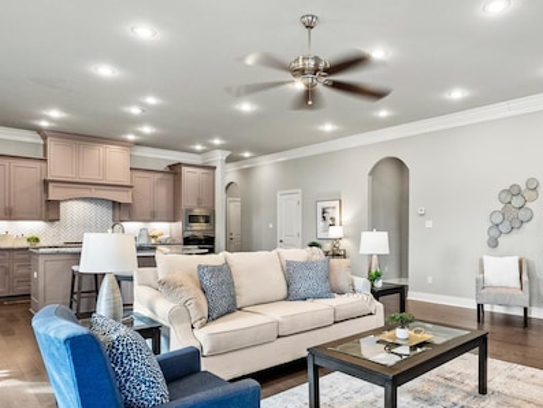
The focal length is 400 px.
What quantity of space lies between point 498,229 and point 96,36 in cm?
522

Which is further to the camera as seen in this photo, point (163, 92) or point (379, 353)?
point (163, 92)

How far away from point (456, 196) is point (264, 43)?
3.72 m

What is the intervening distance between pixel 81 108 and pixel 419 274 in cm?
566

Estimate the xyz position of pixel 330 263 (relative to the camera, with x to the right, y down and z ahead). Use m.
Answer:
(0.62, 0.62, 4.11)

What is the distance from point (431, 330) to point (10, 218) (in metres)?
7.32

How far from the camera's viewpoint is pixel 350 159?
768cm

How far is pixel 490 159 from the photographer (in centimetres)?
545

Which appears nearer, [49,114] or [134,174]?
[49,114]

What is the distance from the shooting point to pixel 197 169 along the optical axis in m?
9.35

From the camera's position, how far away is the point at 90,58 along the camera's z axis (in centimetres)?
448

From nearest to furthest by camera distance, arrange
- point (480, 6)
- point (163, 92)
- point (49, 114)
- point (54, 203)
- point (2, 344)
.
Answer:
point (480, 6)
point (2, 344)
point (163, 92)
point (49, 114)
point (54, 203)

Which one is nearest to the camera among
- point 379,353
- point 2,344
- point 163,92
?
point 379,353

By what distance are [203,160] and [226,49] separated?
6007 mm

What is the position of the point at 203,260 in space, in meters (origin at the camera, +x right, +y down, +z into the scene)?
(-0.57, 0.50, 3.59)

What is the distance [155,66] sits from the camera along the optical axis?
4.63 metres

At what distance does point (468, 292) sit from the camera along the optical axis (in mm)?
5598

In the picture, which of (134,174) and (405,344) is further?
(134,174)

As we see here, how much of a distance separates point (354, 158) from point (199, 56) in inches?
160

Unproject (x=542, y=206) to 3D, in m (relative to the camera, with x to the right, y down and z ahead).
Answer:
(3.55, 0.02, 4.87)

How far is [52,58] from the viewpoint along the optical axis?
4.54m

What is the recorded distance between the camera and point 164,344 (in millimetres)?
3151

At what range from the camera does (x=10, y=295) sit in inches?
288
